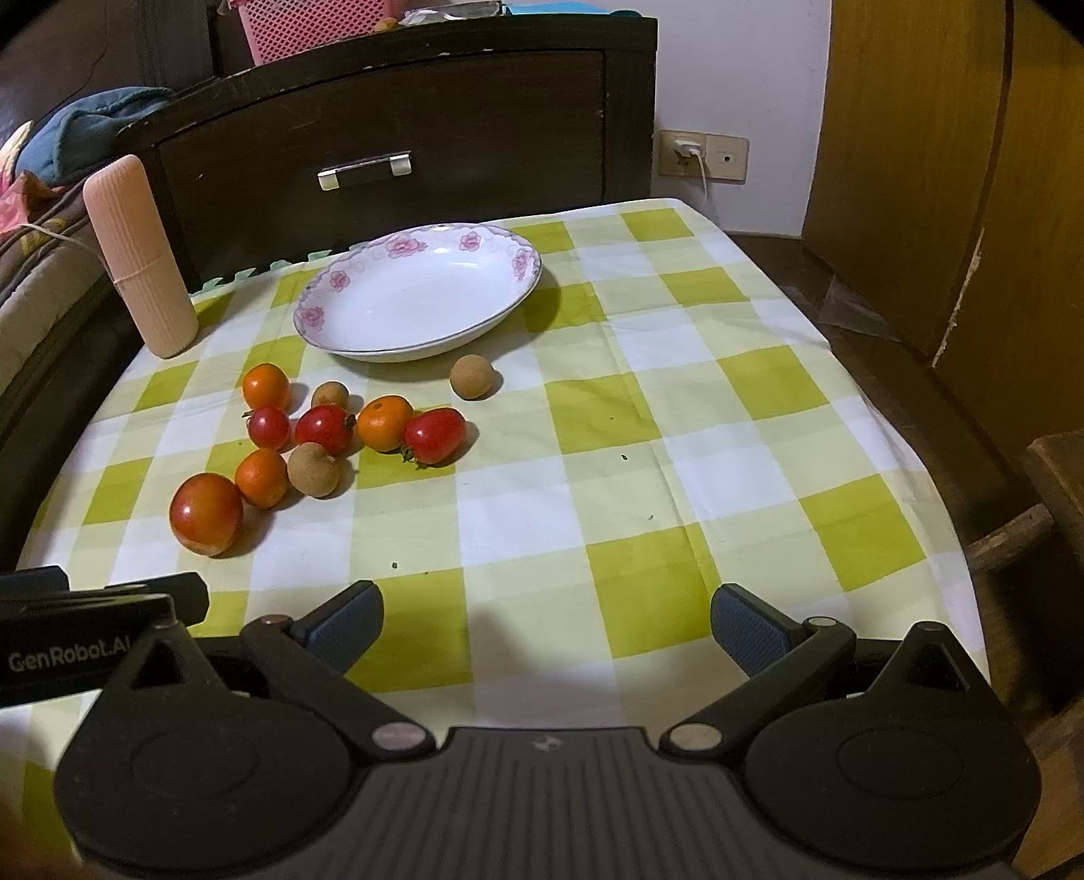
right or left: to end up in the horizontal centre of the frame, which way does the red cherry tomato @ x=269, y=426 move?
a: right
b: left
a
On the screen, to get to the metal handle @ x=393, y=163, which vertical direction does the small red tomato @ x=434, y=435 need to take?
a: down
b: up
b
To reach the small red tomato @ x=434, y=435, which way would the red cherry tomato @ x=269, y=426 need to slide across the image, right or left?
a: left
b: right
b
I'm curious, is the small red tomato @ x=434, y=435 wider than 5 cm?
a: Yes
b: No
b
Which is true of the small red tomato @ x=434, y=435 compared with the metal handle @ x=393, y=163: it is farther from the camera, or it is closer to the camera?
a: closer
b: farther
a
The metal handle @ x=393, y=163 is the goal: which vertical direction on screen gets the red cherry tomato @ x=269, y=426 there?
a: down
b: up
b
